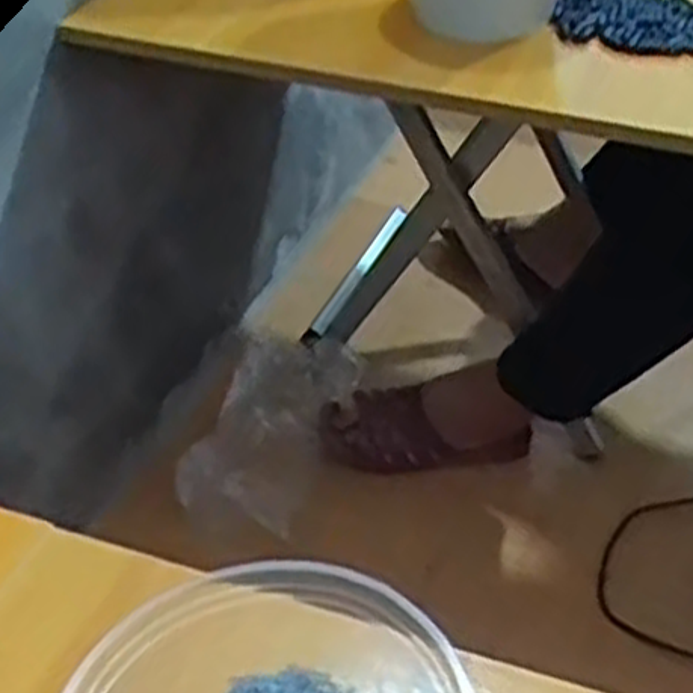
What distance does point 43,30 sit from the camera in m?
0.924

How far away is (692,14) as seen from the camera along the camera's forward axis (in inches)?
35.14

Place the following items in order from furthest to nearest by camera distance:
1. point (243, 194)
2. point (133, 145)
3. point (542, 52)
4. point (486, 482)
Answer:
point (243, 194)
point (486, 482)
point (133, 145)
point (542, 52)

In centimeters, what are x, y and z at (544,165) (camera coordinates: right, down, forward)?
(24.2, -22.2, 132.2)

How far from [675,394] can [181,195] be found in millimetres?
626

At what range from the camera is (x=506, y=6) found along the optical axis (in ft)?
2.869

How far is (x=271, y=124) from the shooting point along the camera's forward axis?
136.4cm

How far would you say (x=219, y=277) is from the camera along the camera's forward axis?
1.273 m

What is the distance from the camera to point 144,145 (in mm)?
1050

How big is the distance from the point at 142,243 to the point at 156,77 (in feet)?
0.568

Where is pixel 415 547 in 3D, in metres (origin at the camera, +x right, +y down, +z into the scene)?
(0.071, 0.203, 1.106)

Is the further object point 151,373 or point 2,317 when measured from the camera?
point 151,373

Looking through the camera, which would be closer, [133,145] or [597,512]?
[133,145]

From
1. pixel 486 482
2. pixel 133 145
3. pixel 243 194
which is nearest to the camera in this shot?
pixel 133 145

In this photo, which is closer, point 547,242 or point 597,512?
point 597,512

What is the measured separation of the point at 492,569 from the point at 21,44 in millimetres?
655

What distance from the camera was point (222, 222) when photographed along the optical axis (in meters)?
1.249

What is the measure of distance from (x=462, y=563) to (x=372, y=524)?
0.328 feet

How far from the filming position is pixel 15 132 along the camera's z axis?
0.921 m

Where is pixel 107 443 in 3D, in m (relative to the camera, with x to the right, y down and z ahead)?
(-0.244, 0.099, 1.132)

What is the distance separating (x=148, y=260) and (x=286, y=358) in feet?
0.711

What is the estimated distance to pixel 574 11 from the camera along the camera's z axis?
0.922 meters

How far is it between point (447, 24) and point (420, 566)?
531mm
